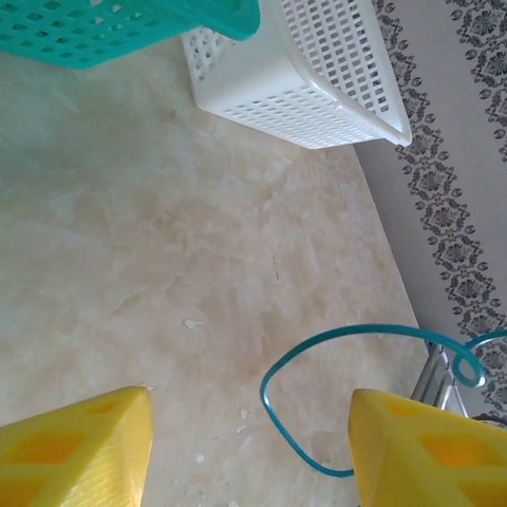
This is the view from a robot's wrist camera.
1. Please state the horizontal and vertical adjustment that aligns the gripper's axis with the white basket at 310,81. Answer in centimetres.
3.6 cm right, 5.7 cm up
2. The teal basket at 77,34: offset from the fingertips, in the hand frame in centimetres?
8.3 cm left, 8.1 cm up, 15.2 cm forward
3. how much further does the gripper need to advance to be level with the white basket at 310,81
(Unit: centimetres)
about 20.5 cm
